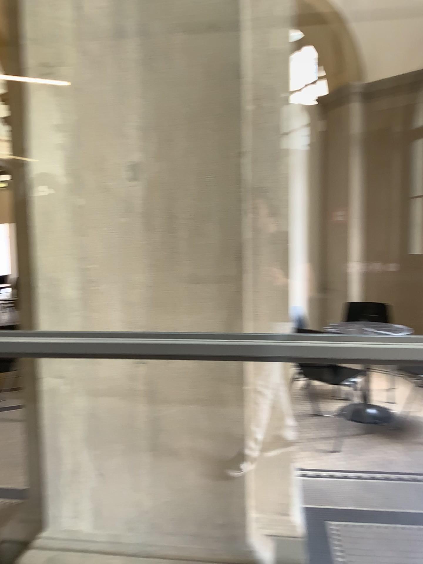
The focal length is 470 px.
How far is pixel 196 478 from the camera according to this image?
72.3 inches

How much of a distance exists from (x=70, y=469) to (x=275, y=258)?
120 cm

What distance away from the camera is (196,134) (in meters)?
1.73

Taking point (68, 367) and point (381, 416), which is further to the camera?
point (381, 416)

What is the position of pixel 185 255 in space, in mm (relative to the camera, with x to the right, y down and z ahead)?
(-103, -94, 1770)

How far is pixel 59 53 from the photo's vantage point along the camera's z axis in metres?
1.76

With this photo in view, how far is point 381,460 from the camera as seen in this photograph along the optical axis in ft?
9.94

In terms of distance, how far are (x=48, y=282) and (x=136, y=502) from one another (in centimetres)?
95

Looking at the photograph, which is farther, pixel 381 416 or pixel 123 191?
pixel 381 416

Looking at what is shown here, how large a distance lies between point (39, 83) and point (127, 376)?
117 cm

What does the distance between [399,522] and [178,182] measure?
2.04m

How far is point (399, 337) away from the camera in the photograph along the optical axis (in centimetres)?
133

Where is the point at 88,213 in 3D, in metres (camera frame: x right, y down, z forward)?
(-0.48, -0.26, 1.80)

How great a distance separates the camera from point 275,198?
1889mm

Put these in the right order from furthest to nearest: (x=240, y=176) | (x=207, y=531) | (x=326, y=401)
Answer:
1. (x=326, y=401)
2. (x=207, y=531)
3. (x=240, y=176)

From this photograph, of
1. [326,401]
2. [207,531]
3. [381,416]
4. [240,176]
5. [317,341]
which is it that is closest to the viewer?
[317,341]

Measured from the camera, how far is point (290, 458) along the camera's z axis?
1.98 m

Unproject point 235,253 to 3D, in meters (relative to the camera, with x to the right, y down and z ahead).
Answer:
(0.09, -0.10, 1.75)

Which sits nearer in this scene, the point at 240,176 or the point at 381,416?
the point at 240,176

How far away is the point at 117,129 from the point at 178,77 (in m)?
0.30

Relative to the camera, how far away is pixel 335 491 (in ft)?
8.79

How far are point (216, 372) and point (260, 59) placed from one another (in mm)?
1233

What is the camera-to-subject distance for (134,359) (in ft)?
5.63
